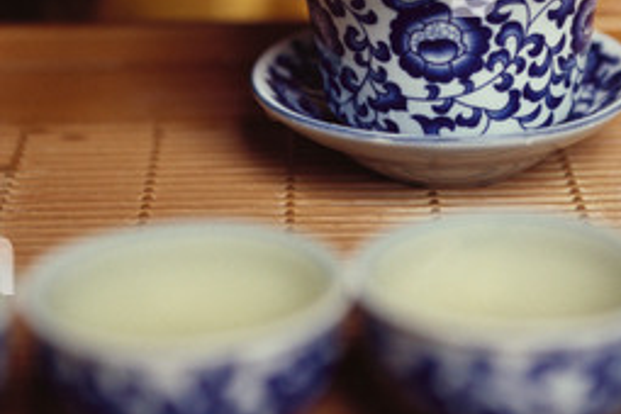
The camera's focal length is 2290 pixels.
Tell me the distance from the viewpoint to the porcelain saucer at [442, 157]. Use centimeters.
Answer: approximately 63.4 centimeters
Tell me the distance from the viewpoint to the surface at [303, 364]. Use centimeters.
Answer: approximately 50.9 centimeters
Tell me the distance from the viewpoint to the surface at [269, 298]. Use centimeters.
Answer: approximately 54.3 centimeters
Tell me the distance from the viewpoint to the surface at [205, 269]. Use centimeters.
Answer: approximately 55.4 centimeters
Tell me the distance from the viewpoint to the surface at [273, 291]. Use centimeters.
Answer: approximately 54.5 centimeters
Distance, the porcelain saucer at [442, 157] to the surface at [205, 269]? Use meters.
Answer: approximately 0.102 meters
